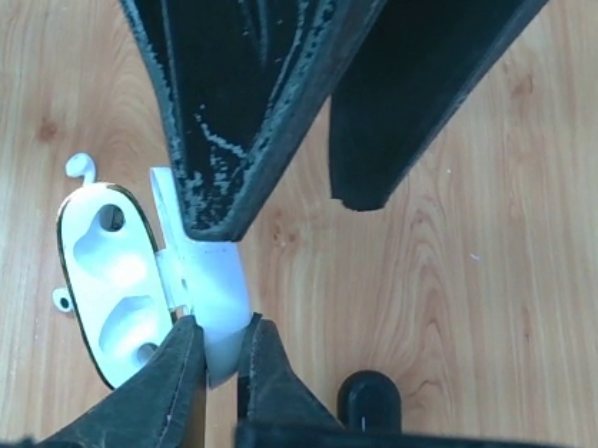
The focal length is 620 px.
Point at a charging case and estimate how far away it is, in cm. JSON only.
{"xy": [139, 284], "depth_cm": 14.4}
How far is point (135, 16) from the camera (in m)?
0.108
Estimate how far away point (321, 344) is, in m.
0.398
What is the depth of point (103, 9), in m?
0.436
